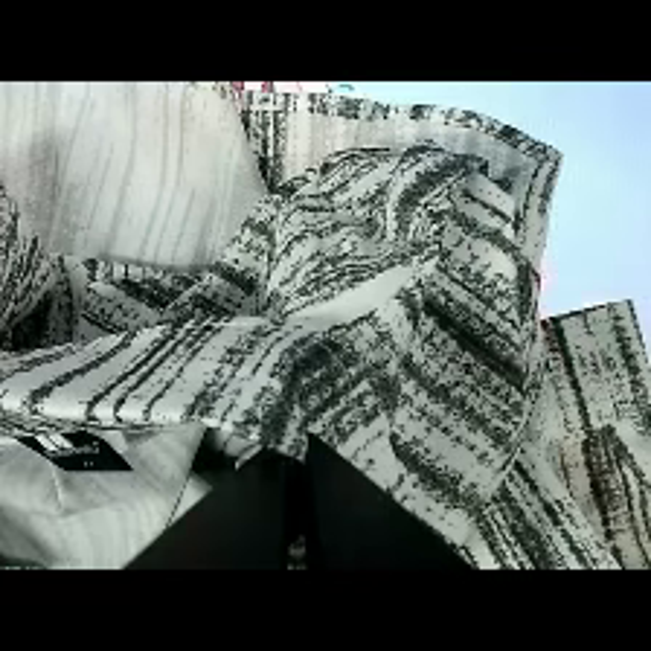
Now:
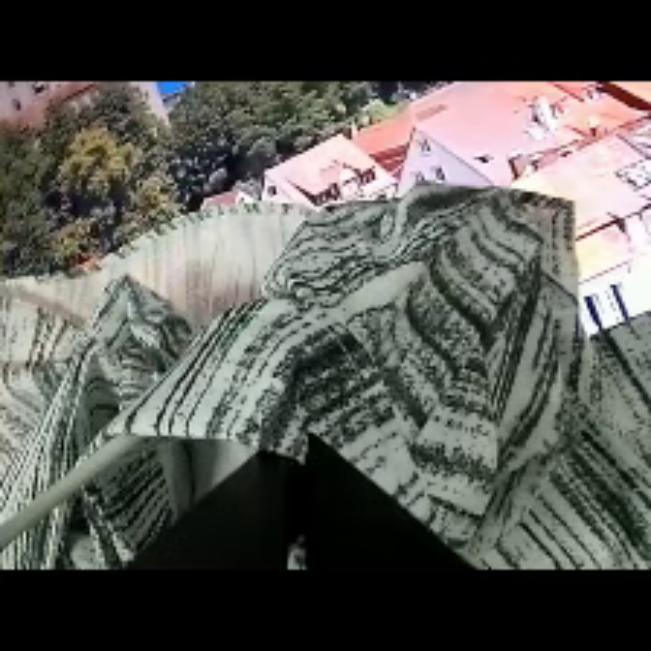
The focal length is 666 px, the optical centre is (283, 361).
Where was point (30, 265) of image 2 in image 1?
out of view
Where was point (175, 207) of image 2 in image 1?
out of view
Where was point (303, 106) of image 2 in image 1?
out of view
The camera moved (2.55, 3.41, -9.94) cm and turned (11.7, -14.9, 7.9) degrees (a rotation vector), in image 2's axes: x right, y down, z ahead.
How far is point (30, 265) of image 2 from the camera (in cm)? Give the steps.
Same point in image 1: out of view, so can't triangulate
Depth ≈ 51.4 cm
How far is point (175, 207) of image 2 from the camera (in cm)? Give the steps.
Same point in image 1: out of view, so can't triangulate
Depth ≈ 47.7 cm
